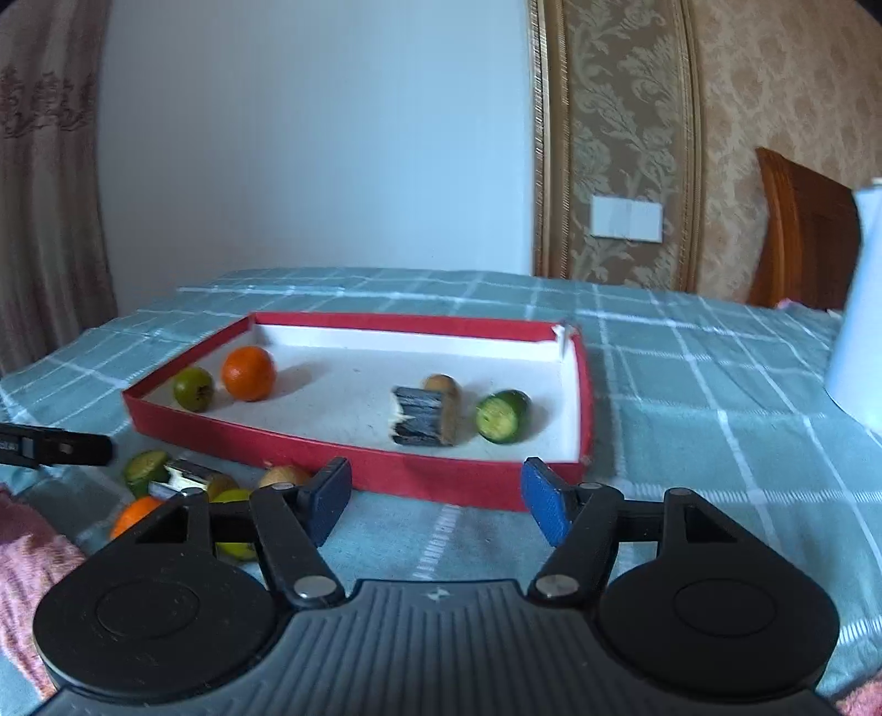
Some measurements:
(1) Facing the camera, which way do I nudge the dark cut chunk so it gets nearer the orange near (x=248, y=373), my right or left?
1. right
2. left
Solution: 1
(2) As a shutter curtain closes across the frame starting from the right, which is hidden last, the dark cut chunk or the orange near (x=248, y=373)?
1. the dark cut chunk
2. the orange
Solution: 2
